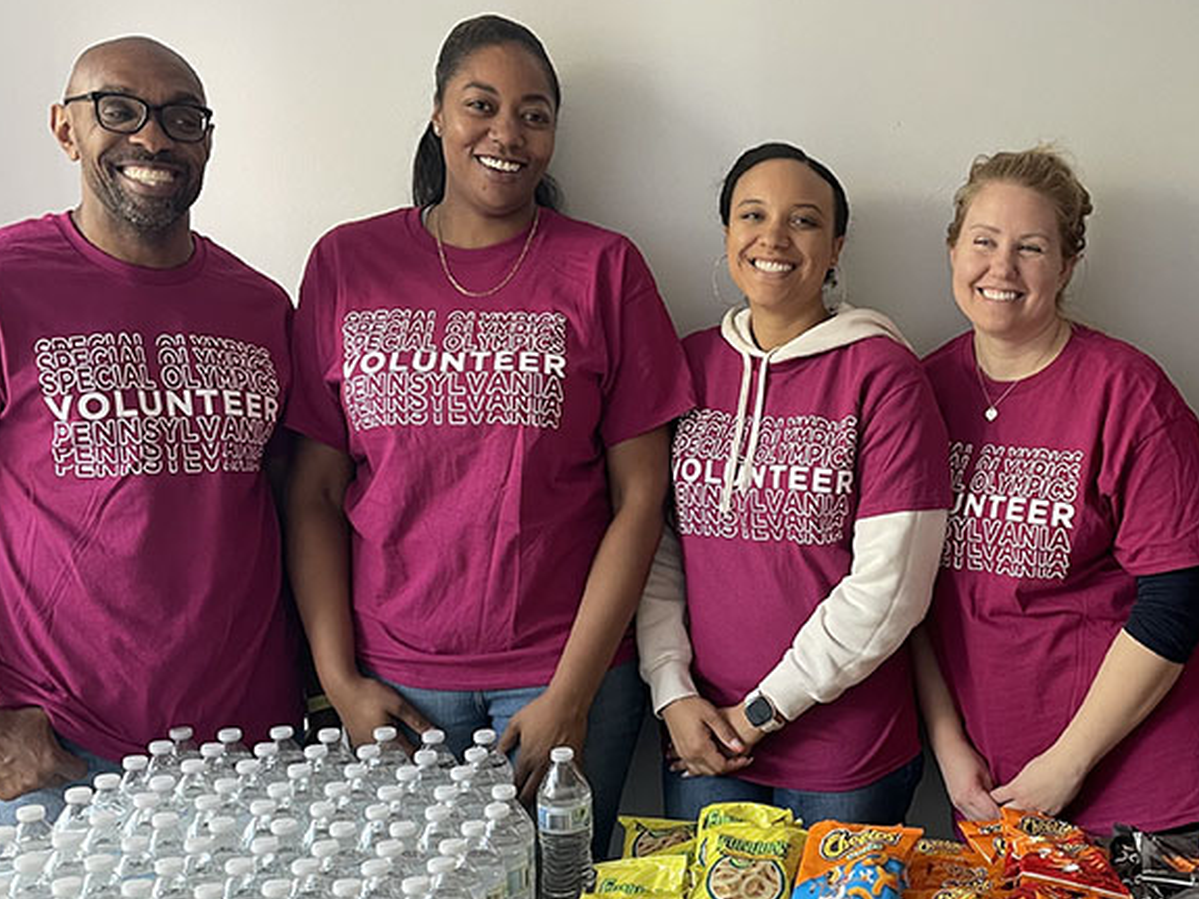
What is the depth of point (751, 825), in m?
1.984
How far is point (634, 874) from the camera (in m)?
1.820
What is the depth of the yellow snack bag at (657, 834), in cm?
200.8
